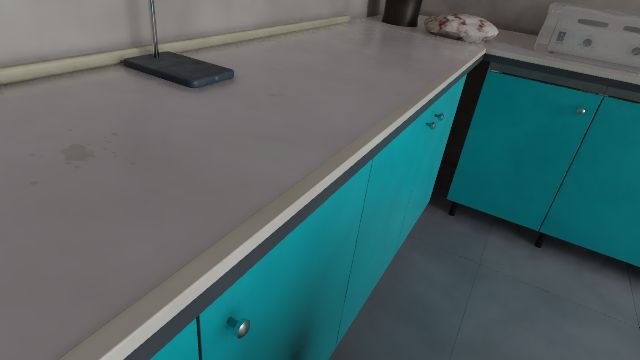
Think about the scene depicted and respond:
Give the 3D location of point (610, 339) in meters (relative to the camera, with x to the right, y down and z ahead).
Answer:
(1.065, 0.585, 1.450)

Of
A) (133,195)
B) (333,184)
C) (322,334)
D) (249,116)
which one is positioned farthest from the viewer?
(322,334)

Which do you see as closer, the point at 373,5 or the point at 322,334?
the point at 322,334

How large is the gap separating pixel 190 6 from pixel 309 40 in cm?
42.7

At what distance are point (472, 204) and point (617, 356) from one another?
770 millimetres

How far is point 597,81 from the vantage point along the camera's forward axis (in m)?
1.422

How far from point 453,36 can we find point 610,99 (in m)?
0.621

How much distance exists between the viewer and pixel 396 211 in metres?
1.249

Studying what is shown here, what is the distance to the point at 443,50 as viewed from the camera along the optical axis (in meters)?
1.421

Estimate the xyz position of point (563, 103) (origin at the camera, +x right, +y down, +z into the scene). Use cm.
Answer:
(94.2, -29.6, 153.1)

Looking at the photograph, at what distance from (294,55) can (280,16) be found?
0.322 m

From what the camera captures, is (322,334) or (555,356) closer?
(322,334)

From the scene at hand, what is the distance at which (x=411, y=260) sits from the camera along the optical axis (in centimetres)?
171.2

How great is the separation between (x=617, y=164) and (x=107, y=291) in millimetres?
1787

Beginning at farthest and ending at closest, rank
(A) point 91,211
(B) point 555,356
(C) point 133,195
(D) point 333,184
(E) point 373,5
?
(E) point 373,5
(B) point 555,356
(D) point 333,184
(C) point 133,195
(A) point 91,211

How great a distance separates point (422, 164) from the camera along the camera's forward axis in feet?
4.531

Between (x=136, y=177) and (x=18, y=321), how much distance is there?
0.707ft

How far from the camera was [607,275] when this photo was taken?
69.68 inches

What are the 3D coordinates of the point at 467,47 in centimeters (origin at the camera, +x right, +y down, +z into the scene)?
(57.1, -51.3, 153.0)

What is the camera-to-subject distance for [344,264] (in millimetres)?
909

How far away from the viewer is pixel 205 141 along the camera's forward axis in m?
0.584

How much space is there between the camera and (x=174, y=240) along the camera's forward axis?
39.0cm

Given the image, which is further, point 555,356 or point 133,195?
point 555,356
